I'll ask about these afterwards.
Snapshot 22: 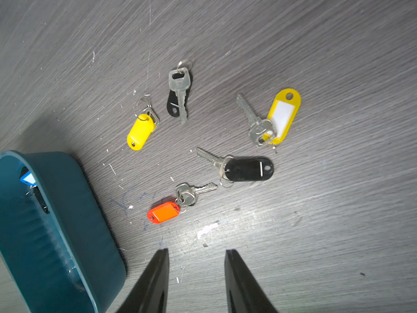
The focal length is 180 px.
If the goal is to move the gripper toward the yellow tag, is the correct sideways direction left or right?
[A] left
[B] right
[B]
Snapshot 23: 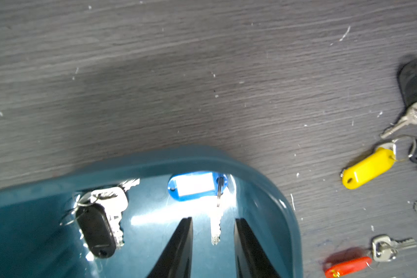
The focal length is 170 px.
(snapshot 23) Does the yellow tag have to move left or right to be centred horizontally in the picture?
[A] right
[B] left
[B]
